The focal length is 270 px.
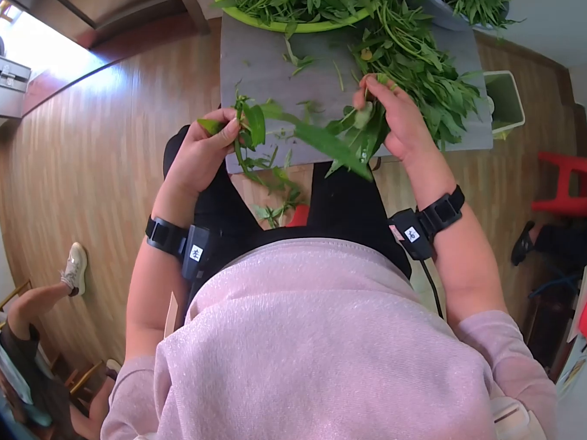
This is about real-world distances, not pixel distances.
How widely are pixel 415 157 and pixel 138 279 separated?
0.39m

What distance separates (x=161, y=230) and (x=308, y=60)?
0.36 m

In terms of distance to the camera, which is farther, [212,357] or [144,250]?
[144,250]

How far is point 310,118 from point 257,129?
0.24 metres

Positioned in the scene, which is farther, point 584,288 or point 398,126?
point 584,288

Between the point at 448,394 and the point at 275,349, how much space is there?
135mm

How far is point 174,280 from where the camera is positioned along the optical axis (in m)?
0.30

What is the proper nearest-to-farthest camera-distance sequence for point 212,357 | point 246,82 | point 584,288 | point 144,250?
point 212,357 → point 144,250 → point 246,82 → point 584,288

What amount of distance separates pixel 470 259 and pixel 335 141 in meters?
0.22

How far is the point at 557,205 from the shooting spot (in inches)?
33.80

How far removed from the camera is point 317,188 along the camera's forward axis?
51.7 centimetres

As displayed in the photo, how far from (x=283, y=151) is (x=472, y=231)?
32.0cm

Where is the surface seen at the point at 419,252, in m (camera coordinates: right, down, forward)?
(0.157, 0.043, 0.308)

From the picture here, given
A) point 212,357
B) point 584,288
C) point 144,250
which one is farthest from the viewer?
point 584,288

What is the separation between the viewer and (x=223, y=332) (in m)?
0.19

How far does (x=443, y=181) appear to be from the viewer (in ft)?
0.95

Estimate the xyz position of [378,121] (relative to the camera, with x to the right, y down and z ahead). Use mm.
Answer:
(108, -130, 318)

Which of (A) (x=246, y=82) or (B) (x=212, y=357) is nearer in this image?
(B) (x=212, y=357)

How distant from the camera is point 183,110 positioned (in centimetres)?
86.1

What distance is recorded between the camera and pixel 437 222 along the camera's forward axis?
29.7 cm

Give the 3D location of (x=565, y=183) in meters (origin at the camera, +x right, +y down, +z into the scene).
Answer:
(1.403, -0.175, 0.829)

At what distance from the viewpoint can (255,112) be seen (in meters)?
0.23

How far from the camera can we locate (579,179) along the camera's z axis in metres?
0.73
